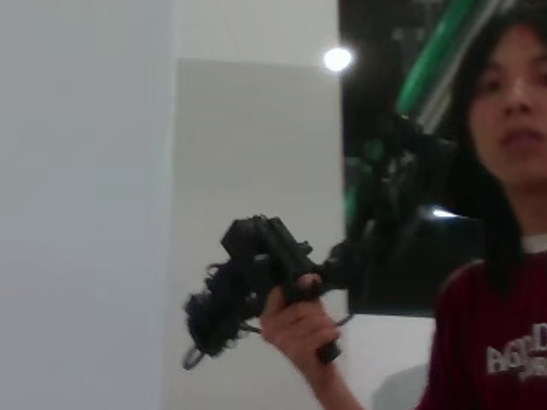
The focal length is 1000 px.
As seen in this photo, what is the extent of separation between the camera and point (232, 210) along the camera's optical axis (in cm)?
206.6

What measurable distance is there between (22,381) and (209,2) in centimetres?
150.0

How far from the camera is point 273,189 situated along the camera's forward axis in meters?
2.09

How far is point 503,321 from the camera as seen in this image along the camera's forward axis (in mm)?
1137

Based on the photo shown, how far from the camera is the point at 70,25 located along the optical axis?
0.99 metres

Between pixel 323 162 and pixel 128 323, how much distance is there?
1262 millimetres

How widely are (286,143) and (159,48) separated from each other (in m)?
1.13

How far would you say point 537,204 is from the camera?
3.783 feet

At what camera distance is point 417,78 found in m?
5.08

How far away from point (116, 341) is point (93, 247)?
9.0cm

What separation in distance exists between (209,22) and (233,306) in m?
1.18

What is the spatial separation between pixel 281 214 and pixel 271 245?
3.053 ft

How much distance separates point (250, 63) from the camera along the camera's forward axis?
7.177ft

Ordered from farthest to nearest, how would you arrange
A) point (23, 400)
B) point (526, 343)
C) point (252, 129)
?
point (252, 129) > point (526, 343) > point (23, 400)

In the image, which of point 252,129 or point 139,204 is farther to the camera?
point 252,129

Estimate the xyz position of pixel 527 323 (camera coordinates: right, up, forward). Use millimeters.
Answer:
(268, -124, 1114)

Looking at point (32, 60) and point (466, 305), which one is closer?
point (32, 60)

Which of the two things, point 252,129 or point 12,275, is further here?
point 252,129

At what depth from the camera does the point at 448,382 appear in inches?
46.99

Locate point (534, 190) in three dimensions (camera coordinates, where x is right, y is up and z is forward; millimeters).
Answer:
(289, 17, 1158)

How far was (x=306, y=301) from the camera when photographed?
3.715 ft

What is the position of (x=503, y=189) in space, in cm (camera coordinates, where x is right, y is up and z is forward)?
(26.6, 1.9, 120.3)

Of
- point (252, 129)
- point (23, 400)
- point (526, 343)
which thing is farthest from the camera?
point (252, 129)
